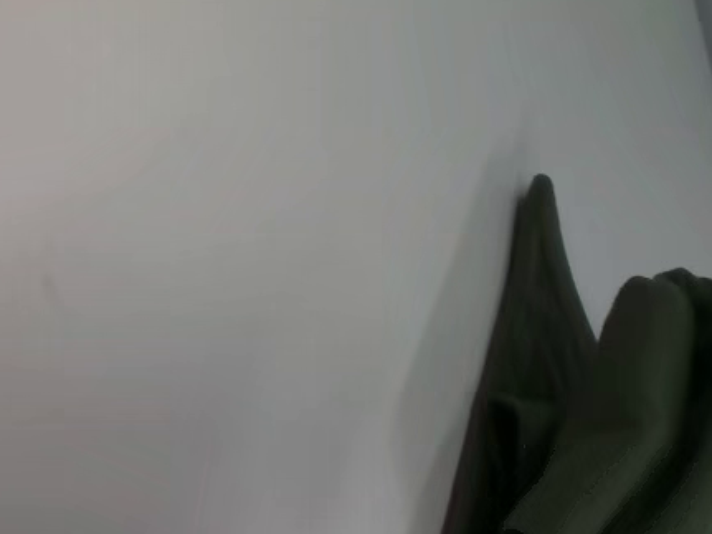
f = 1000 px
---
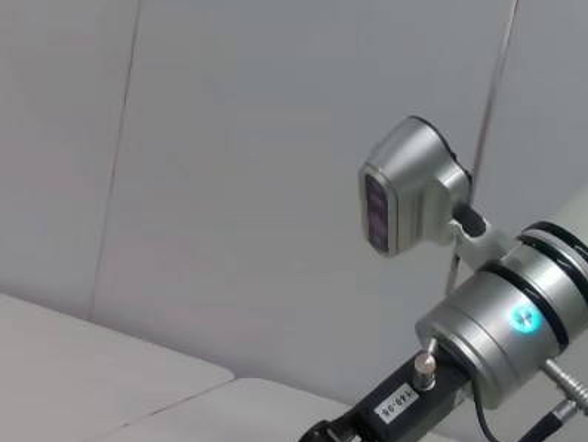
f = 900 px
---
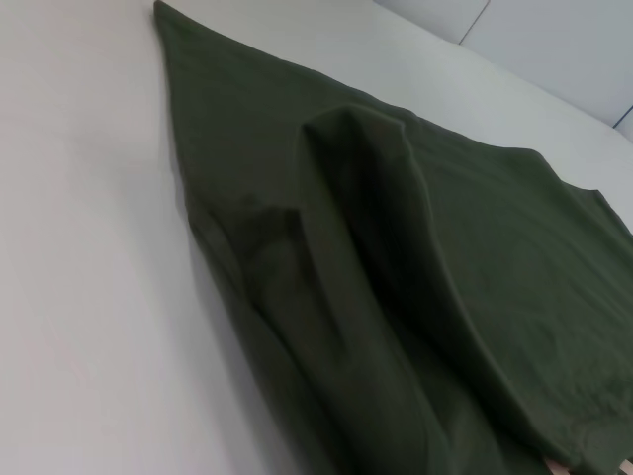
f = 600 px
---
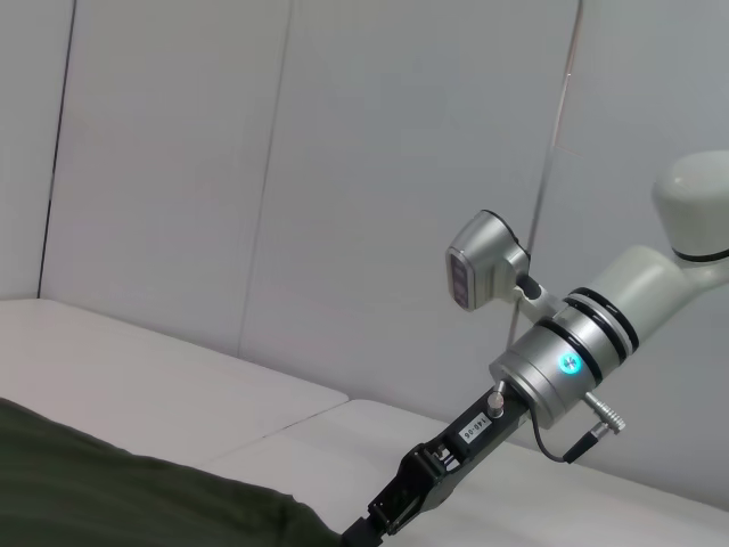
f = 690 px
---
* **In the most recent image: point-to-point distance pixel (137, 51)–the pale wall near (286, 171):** 12.6 inches
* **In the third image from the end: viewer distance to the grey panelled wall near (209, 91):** 37.2 inches
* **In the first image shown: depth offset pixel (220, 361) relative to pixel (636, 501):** -2.9 inches
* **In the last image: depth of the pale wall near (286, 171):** 38.5 inches
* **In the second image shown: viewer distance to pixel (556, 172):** 32.3 inches
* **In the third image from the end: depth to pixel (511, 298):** 19.9 inches
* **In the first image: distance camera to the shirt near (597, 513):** 9.5 inches
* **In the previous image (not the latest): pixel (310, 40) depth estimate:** 23.1 inches
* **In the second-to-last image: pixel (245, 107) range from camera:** 16.0 inches
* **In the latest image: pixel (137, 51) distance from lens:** 42.1 inches
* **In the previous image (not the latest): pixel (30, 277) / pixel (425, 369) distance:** 6.9 inches
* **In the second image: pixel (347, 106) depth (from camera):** 35.0 inches
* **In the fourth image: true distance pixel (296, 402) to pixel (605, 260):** 15.9 inches
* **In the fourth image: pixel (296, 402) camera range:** 33.8 inches
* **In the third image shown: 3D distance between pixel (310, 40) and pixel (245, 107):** 8.4 inches
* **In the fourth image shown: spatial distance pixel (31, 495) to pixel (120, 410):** 8.5 inches
